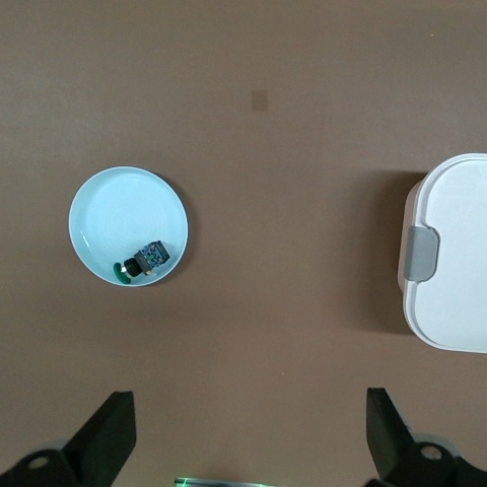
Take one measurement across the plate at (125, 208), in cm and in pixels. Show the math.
Physical span ~ 18.3 cm
Edge pixels: (69, 226), (187, 226)
Span in pixels = 187 - 69 = 118 px
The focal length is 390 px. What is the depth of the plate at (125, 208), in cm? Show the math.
Distance = focal length * physical span / span in pixels = 390 * 18.3 / 118 = 60.5 cm
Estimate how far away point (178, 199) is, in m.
0.59
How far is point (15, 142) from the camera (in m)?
0.60
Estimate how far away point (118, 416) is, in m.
0.13
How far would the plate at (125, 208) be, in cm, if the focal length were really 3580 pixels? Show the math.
Distance = focal length * physical span / span in pixels = 3580 * 18.3 / 118 = 555.2 cm
